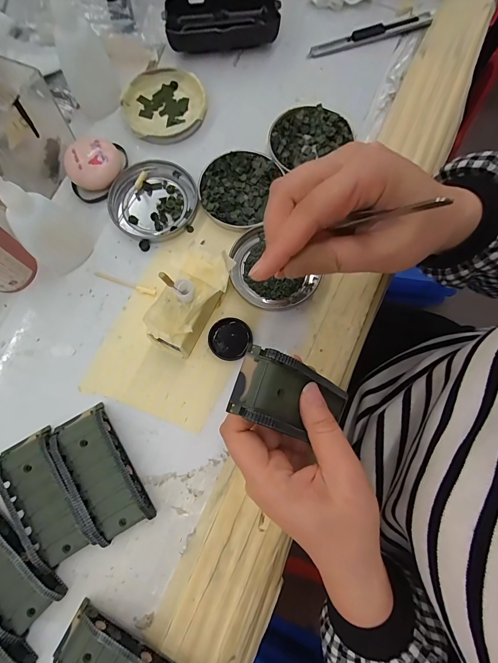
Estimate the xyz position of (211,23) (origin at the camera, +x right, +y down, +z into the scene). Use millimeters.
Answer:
(-40, -315, 385)

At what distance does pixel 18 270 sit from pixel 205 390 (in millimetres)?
186

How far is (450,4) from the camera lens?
1.320ft

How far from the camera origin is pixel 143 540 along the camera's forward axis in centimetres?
23.0

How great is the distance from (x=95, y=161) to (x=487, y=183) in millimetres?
308

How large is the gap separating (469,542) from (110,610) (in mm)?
243

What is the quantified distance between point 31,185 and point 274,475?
1.058 feet

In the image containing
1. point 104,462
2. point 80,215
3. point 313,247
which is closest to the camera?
point 313,247

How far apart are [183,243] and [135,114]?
0.150 meters

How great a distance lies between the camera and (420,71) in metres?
0.365

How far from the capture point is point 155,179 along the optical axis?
1.077 ft

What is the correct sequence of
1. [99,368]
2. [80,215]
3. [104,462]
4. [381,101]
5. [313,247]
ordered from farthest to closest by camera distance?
[381,101] → [80,215] → [99,368] → [104,462] → [313,247]

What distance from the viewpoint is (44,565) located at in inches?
8.48

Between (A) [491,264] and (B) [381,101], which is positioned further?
(B) [381,101]

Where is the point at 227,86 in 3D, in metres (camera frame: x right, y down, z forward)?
(-0.024, -0.251, 0.380)

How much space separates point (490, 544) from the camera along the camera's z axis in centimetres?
16.1

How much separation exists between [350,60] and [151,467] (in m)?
0.438

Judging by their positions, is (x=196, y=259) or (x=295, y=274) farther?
(x=196, y=259)

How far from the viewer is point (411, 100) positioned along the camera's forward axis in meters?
0.355

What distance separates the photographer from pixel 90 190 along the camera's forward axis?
31.8 centimetres

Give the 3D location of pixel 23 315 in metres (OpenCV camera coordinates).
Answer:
(-0.196, -0.011, 0.286)

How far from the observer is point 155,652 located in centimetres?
20.1

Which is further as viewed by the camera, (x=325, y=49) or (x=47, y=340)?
(x=325, y=49)
